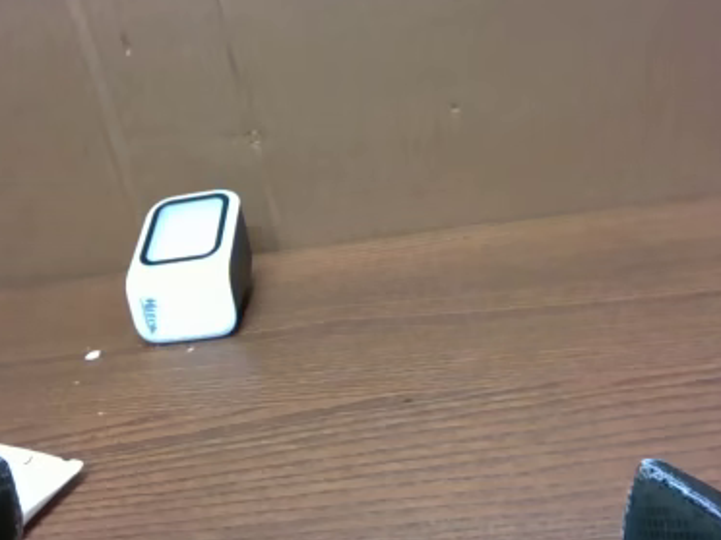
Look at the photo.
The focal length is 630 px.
Q1. Please report the distance between the lens and the spot at x=508, y=529. Tell me briefly.
A1. The depth at the spot at x=508, y=529 is 31 centimeters.

Q2. How far would I have to move to get from the spot at x=508, y=529 to the spot at x=460, y=390 in a straight line? Use a full sentence.
A2. The spot at x=460, y=390 lies at a distance from the spot at x=508, y=529 of about 11 centimeters.

Q3. How far would I have to move to get from the spot at x=640, y=287 to the spot at x=392, y=502 in a straight line? Use a full sentence.
A3. The straight-line distance between the spot at x=640, y=287 and the spot at x=392, y=502 is 27 centimeters.

Q4. closer one? the spot at x=231, y=202 / the spot at x=479, y=366
Use a full sentence.
A4. Of the spot at x=231, y=202 and the spot at x=479, y=366, nearest the camera position is the spot at x=479, y=366.

Q5. I want to know how far the spot at x=640, y=287 is from the camera. Use a full sentence.
A5. The z-distance from the camera to the spot at x=640, y=287 is 49 centimeters.

Q6. What's the distance from my viewpoint to the spot at x=460, y=390? Use a full sentence.
A6. Measured from the camera, the spot at x=460, y=390 is 41 centimeters away.

Q7. Distance from camera: which is greater, the spot at x=392, y=502 or the spot at x=285, y=39? Use a full sentence.
A7. Of the spot at x=392, y=502 and the spot at x=285, y=39, the one farther from the camera is the spot at x=285, y=39.

Q8. How far from the spot at x=231, y=202 is the spot at x=285, y=39? Use a full sentence.
A8. The distance separating the spot at x=285, y=39 and the spot at x=231, y=202 is roughly 16 centimeters.

